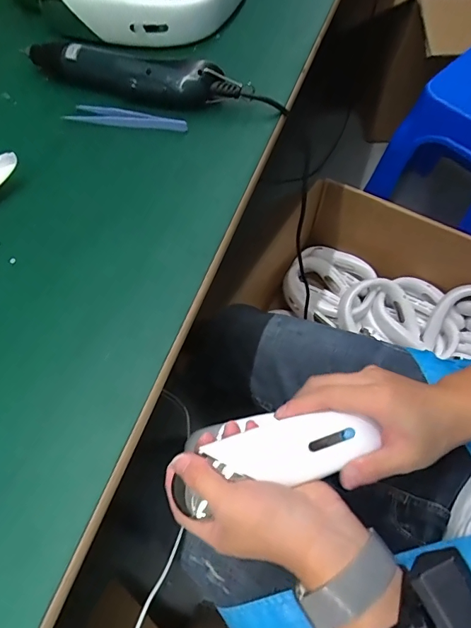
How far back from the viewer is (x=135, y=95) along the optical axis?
1.410ft

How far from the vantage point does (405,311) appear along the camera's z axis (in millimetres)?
1122

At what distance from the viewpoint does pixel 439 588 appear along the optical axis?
0.237m

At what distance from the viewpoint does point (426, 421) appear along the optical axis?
1.072ft

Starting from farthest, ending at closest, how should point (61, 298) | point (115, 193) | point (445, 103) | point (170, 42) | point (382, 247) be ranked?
point (382, 247) > point (445, 103) > point (170, 42) > point (115, 193) > point (61, 298)

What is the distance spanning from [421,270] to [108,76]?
0.949 meters

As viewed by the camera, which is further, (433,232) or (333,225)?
(333,225)

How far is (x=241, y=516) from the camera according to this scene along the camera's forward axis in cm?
28.5

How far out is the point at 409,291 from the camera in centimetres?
114.7

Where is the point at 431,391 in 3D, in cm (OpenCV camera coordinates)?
(16.5, 6.5, 35.1)

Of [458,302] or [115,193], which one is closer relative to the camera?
[115,193]

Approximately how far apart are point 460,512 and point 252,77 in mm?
690

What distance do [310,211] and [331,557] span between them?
1.016 metres

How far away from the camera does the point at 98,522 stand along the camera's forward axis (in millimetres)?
267

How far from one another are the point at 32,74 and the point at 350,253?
905 mm

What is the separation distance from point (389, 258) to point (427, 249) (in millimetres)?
119

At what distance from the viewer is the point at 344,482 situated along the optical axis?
12.30 inches

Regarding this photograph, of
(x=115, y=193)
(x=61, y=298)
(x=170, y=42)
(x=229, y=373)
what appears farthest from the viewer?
(x=229, y=373)

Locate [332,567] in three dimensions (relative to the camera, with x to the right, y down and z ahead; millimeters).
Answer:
(61, 161, 265)

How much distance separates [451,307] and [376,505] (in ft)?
2.713

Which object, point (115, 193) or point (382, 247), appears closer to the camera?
point (115, 193)

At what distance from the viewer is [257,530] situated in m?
0.282

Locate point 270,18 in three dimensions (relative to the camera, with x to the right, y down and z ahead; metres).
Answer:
(0.051, -0.434, 0.612)
